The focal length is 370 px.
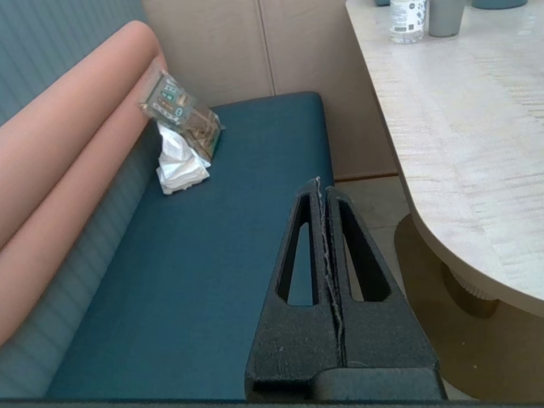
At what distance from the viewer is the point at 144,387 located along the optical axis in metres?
0.64

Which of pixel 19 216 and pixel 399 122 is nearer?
pixel 399 122

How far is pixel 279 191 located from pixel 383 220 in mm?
695

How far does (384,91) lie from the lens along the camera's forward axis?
2.032 ft

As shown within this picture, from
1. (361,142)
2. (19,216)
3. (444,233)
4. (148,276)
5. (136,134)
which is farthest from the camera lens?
(361,142)

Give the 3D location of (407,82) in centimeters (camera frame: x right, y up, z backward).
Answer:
(23.6, 21.2, -63.4)

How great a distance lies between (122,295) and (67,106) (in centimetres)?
41.8

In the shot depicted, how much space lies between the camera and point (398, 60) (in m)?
0.72

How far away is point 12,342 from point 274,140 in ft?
2.85

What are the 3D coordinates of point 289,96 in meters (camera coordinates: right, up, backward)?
(0.074, 0.437, -1.492)

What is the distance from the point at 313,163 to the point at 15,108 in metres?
0.72

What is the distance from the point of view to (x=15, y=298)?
0.60 m

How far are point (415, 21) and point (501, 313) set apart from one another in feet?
2.64

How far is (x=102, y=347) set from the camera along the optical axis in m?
0.73

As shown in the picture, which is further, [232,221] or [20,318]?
[232,221]

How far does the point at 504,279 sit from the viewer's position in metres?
0.30

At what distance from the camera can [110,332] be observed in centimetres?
75.0

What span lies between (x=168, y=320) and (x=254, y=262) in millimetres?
215

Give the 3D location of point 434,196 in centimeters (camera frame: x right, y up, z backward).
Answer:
(17.9, 0.9, -39.7)

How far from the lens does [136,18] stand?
4.063ft

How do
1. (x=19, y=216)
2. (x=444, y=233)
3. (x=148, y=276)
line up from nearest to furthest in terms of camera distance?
(x=444, y=233), (x=19, y=216), (x=148, y=276)

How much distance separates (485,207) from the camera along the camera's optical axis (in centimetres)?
37.0

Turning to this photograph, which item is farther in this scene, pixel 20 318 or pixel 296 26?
pixel 296 26
